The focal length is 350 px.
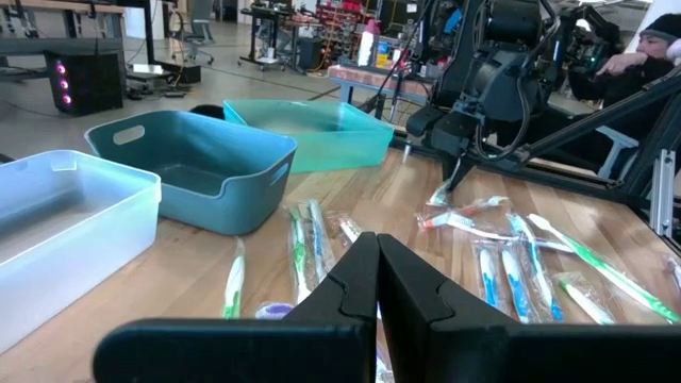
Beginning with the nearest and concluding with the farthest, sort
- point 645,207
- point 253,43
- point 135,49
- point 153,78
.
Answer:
point 645,207 < point 153,78 < point 135,49 < point 253,43

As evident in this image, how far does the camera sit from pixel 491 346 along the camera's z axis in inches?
1.55

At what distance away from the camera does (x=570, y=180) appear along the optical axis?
0.662 metres

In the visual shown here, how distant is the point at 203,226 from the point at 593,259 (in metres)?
0.474

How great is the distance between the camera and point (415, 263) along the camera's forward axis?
83 mm

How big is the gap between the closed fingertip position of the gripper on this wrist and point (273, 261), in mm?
257

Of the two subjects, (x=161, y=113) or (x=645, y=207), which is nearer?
(x=161, y=113)

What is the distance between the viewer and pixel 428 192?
21.83 inches

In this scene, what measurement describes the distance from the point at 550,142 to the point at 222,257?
0.619m

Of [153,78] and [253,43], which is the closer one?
[153,78]

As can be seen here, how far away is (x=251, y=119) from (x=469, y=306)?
63.3 centimetres

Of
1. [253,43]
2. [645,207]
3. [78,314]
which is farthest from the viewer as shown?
[253,43]

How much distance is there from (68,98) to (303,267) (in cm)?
357.6

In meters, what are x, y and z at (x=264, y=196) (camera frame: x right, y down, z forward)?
(-0.084, 0.002, 0.370)

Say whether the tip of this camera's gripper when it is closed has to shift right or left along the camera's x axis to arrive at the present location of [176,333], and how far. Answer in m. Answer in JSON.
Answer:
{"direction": "left", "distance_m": 0.027}

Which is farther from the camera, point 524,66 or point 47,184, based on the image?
point 524,66

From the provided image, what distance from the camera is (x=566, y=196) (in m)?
0.632

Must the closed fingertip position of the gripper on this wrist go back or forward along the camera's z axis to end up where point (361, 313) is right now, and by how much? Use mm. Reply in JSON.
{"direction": "back", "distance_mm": 49}

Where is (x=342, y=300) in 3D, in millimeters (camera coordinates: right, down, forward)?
(0, 20, 65)

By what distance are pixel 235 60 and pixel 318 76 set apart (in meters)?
1.282

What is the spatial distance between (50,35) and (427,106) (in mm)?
4120

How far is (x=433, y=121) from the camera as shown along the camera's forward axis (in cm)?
56.8

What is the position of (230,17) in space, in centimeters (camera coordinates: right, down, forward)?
(-169.6, -267.3, 517.1)

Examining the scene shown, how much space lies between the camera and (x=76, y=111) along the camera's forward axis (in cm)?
295.9

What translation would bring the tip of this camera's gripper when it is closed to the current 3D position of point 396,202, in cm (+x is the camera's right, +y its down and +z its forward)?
(6.9, -0.7, 39.7)

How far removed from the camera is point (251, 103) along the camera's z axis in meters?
0.640

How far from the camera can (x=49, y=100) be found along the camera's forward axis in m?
3.153
